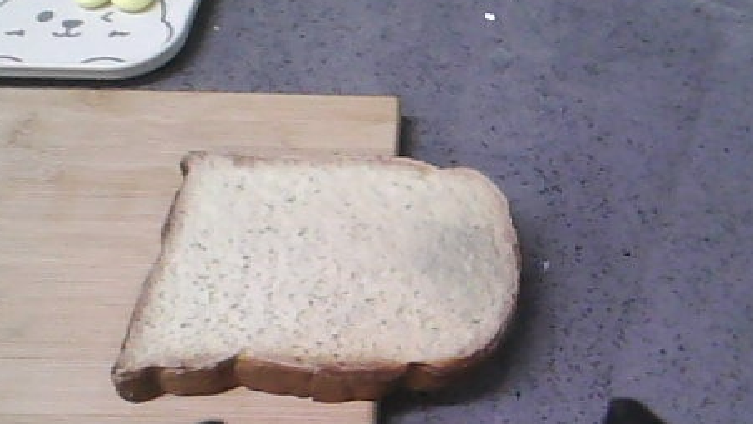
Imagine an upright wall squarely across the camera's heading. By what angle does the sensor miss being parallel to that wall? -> 47°
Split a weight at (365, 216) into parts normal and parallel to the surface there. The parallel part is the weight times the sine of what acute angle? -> 1°
